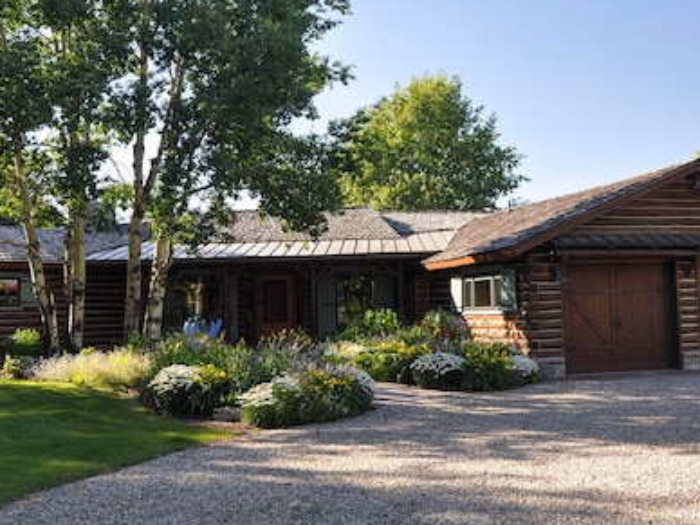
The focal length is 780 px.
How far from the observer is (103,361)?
15490 mm

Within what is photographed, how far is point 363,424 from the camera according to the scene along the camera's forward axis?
10767 mm

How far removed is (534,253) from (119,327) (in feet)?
44.5

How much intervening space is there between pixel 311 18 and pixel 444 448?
1149cm

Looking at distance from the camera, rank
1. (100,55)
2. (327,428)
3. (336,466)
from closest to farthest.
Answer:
1. (336,466)
2. (327,428)
3. (100,55)

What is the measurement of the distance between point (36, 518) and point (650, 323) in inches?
574

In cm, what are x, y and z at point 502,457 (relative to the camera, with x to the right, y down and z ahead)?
(162, 207, 842)

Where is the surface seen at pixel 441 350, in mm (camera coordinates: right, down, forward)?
(1831, 1772, 15818)

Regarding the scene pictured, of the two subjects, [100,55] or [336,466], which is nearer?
[336,466]

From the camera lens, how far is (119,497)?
23.1 ft

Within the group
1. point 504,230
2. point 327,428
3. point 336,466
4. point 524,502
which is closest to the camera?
point 524,502

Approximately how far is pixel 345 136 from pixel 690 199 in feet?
26.6

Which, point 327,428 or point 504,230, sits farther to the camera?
point 504,230

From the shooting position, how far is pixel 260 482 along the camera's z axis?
747cm

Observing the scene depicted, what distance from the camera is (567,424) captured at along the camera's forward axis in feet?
34.4

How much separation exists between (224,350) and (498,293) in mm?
7019

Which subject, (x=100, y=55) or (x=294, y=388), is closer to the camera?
(x=294, y=388)

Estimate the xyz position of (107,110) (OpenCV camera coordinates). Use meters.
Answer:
(-5.00, -3.12, 15.69)

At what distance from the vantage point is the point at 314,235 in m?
18.1

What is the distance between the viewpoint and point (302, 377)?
11.8m

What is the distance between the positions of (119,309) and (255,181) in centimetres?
917

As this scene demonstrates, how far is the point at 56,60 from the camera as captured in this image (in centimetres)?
1685

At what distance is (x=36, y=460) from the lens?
28.3 ft
